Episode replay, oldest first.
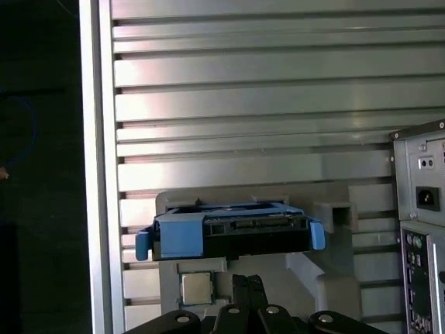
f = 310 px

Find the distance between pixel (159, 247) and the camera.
7.5 in
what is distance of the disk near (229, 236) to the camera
7.6 in
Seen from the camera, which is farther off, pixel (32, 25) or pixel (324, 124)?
pixel (32, 25)
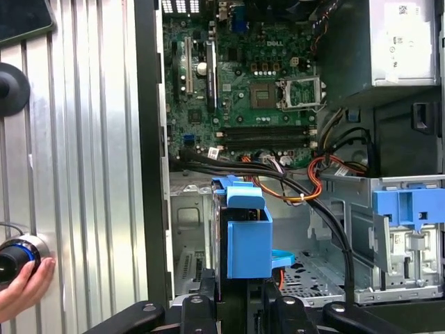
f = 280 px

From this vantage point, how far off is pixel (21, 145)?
17.1 in
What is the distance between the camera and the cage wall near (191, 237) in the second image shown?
17.8 in
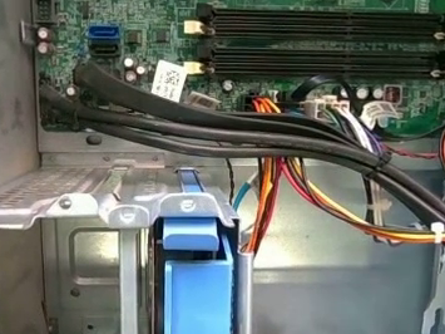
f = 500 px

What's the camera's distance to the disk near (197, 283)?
5.9 in
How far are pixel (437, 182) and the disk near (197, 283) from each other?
8.4 in
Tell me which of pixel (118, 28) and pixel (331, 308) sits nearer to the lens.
pixel (118, 28)
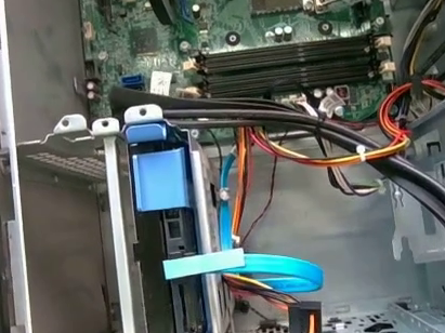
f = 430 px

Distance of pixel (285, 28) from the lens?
13.5 in
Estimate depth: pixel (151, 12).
14.2 in
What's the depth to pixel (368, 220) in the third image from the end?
12.3 in
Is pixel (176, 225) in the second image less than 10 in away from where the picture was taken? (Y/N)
N
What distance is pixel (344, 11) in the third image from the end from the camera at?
14.1 in
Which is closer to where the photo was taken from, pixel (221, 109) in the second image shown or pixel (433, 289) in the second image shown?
pixel (433, 289) in the second image shown
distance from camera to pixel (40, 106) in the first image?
45.6 in
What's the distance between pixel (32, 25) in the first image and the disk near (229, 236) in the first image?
53.1 in
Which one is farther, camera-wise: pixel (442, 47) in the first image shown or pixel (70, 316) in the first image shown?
pixel (70, 316) in the first image shown
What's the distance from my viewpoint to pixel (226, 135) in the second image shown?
17.1 in
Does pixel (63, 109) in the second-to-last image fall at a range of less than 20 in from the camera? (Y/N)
Y
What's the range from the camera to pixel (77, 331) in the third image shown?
11.9 in
